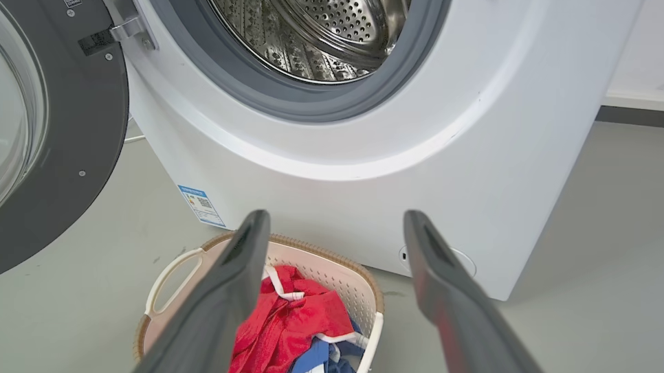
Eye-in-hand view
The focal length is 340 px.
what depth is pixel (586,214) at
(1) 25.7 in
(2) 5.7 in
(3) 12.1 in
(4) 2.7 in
1
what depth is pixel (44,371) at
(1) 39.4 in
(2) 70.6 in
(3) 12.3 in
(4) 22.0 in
4
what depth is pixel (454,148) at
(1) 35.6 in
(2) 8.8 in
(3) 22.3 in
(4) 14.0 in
4
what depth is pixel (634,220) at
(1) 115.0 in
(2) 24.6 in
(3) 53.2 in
2
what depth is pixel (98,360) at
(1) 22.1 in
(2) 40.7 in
1
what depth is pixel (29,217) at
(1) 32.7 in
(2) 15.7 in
2
